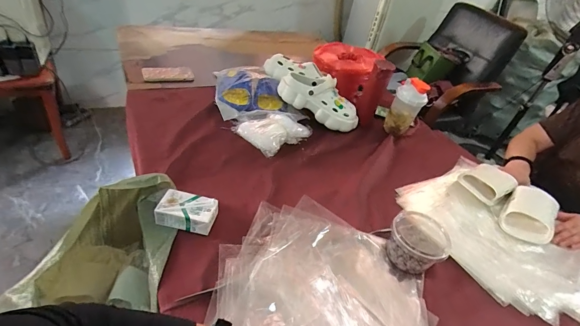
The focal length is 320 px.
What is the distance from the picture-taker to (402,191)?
2.667 ft

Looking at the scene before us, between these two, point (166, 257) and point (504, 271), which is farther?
point (504, 271)

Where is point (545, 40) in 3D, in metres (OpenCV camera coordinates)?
(1.490, -0.713, 1.866)

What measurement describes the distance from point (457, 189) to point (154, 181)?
0.74 m

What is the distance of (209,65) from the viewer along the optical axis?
4.105 feet

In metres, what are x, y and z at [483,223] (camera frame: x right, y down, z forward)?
(0.462, 0.145, 0.762)

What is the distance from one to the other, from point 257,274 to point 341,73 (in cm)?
78.7

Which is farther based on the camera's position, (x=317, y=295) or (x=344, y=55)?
(x=344, y=55)

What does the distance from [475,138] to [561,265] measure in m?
1.74

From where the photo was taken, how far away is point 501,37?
5.028ft

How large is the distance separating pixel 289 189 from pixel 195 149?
26.4 centimetres

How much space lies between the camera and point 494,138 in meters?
2.15

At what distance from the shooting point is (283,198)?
731mm

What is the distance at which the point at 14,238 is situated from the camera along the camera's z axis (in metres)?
1.20

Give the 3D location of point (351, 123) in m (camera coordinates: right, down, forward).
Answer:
(0.189, -0.123, 0.982)

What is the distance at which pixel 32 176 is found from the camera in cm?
137.0

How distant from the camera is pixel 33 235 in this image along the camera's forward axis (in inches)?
47.24

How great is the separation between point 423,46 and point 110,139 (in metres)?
1.76

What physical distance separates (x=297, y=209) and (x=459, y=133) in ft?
6.58

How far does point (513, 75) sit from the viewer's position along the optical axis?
1.72m

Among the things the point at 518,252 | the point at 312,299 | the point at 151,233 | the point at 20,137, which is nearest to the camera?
the point at 312,299

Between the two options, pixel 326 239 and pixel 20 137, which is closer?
pixel 326 239

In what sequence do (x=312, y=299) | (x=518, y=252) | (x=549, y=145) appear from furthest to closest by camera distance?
1. (x=549, y=145)
2. (x=518, y=252)
3. (x=312, y=299)
